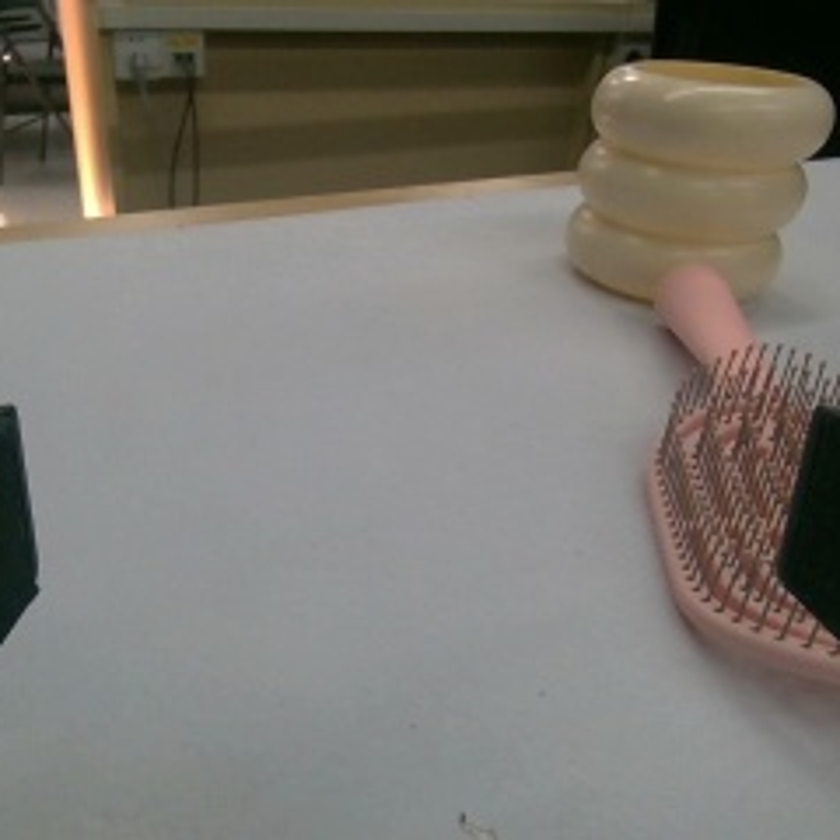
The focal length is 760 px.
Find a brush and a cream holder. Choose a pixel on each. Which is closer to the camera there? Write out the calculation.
Brush: pixel (729, 449), depth ≈ 24.0 cm
Cream holder: pixel (708, 127), depth ≈ 32.0 cm
Comparison: 24.0 < 32.0
Closer to the camera: brush
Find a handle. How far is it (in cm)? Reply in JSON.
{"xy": [698, 309], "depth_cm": 30.9}
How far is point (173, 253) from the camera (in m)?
0.406
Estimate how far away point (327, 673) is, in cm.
17.7
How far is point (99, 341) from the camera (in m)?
0.316
